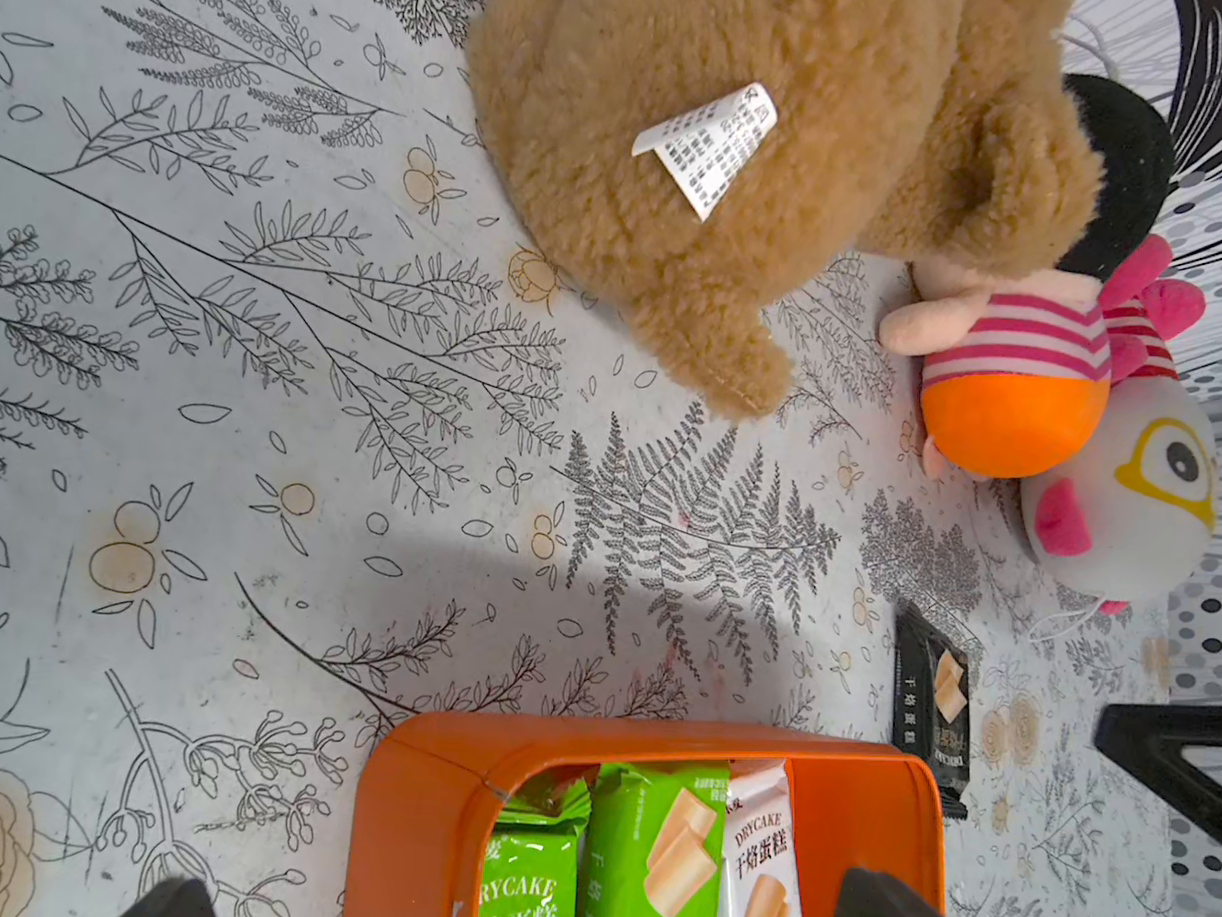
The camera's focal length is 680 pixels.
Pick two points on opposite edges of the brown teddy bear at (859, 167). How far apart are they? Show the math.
Physical size ≈ 18.9 cm
Opposite edges: (498, 167), (1098, 167)
Size in the image = 1098 - 498 = 600 px
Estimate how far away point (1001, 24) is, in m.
0.222
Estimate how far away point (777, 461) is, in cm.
29.0
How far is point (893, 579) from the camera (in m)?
0.334
